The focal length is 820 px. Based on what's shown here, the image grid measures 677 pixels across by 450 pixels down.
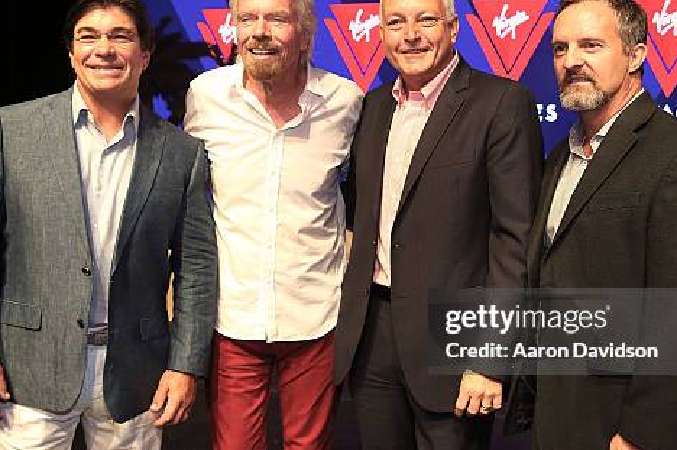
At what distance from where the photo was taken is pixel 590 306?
1740 millimetres

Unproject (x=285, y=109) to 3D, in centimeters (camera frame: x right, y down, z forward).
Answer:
(-14, -32, 226)

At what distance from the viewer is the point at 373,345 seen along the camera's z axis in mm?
2136

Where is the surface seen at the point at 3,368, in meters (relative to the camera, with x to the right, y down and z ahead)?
(-0.80, 0.34, 1.97)

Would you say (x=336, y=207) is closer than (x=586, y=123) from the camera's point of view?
No

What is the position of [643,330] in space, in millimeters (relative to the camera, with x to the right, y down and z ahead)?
(626, 217, 1678)

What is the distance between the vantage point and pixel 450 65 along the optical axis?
2116 mm

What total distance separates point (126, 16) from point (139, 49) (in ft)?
0.27

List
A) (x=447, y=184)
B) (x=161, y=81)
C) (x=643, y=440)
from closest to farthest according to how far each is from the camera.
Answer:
(x=643, y=440) < (x=447, y=184) < (x=161, y=81)

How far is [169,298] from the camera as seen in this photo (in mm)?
4911

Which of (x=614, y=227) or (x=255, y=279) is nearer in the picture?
(x=614, y=227)

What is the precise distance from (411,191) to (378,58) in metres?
2.86

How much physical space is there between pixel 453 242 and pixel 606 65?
55 cm

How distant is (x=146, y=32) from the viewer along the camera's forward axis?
6.68 ft

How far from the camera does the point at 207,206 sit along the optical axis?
2.15 m

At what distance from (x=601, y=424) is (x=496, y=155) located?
0.66m

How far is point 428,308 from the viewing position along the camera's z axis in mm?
2034

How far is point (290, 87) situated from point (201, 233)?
0.48 metres

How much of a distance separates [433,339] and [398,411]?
0.24 meters

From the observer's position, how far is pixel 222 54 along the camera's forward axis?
5044 millimetres

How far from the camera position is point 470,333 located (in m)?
2.01

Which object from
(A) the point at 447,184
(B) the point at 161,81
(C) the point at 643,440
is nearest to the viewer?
(C) the point at 643,440

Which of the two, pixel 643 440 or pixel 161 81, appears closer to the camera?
pixel 643 440
